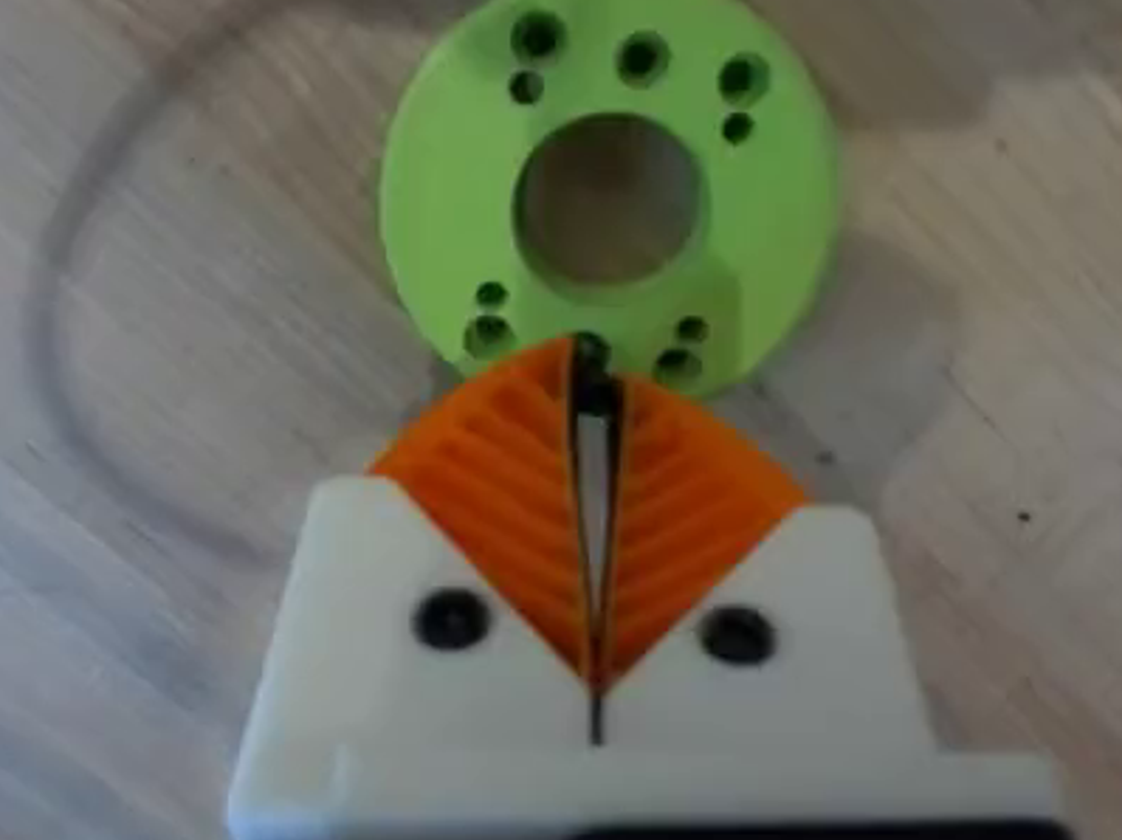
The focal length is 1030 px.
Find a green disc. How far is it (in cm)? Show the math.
Location: (596, 40)
Opposite edges: (387, 152), (839, 197)
Size in the image = sqrt((839 - 387)**2 + (197 - 152)**2) = 454 px
Real size ~ 8.5 cm
Distance from the camera = focal length * real size / size in the image = 1030 * 8.5 / 454 = 19.3 cm
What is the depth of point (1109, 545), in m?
0.243
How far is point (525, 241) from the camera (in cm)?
20.9
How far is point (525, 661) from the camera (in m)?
0.137
